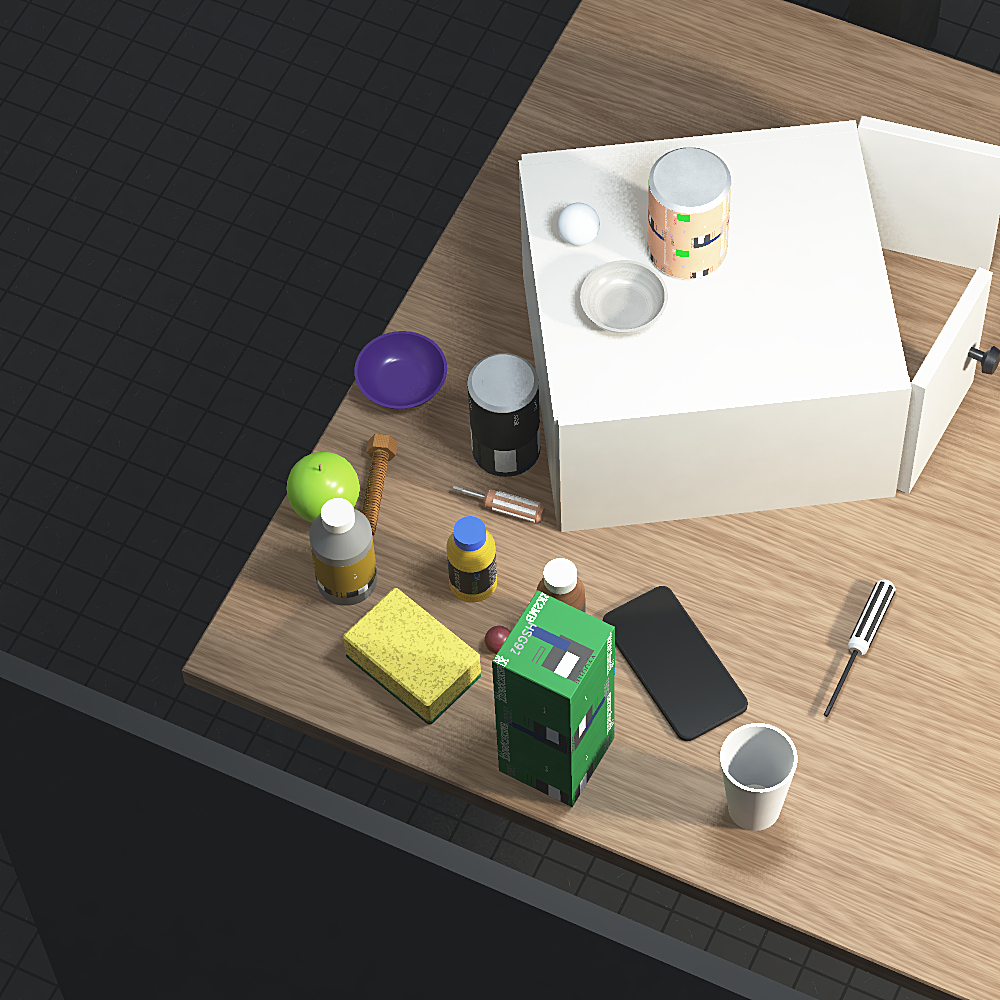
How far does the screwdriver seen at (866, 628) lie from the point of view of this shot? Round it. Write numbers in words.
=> Two hundred ninety centimetres.
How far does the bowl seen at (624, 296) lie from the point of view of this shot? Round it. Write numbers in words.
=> Two hundred eighty-nine centimetres.
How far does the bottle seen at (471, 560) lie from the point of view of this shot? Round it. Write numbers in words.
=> Two hundred eighty-nine centimetres.
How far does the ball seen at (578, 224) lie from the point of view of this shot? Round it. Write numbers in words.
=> Two hundred ninety centimetres.
